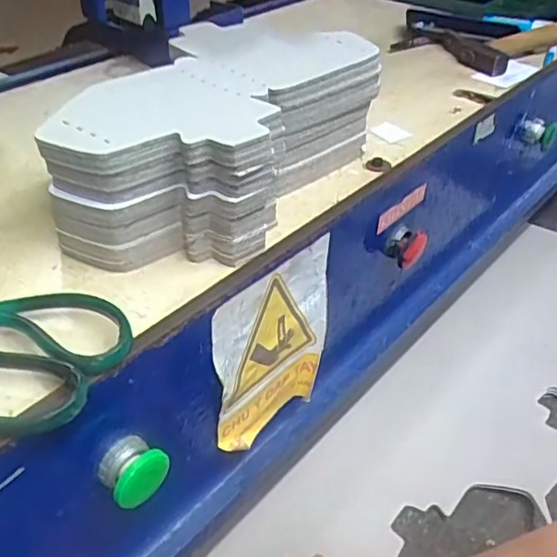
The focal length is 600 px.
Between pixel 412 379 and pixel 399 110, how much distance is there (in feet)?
1.047

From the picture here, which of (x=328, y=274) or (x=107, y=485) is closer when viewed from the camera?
(x=107, y=485)

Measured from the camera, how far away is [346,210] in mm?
466

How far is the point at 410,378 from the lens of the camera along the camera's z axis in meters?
0.730

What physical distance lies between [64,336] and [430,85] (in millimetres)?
522

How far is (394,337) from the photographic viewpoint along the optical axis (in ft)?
2.103

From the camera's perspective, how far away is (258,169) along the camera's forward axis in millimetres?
380

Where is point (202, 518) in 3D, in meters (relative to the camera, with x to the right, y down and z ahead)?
(-0.061, 0.193, 0.478)

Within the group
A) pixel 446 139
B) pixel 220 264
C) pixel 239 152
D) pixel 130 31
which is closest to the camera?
pixel 239 152

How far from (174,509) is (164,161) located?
0.264 meters

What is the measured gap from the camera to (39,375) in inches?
13.17

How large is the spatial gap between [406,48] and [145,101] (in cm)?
42.7

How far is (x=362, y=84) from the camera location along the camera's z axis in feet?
1.618

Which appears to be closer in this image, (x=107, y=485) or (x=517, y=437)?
(x=107, y=485)

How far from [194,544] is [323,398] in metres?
0.173

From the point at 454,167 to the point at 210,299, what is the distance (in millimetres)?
329

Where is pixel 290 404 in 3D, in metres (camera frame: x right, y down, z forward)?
(0.011, 0.115, 0.544)

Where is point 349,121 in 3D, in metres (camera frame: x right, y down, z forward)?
(0.060, -0.134, 0.510)

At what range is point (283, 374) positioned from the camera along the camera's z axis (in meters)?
0.509

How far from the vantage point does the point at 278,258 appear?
1.375 ft

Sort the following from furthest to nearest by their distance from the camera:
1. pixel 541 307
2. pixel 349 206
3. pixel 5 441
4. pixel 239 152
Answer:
pixel 541 307 > pixel 349 206 > pixel 239 152 > pixel 5 441

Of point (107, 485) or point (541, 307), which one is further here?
point (541, 307)

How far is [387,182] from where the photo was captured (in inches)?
19.51
